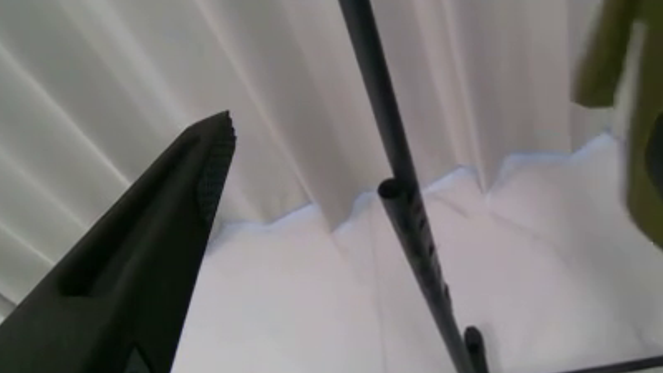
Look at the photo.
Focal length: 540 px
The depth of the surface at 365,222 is 1.4 m.
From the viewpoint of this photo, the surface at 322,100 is 1.2 m away.
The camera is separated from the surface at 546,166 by 1.3 m.
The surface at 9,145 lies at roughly 1.2 m from the camera.
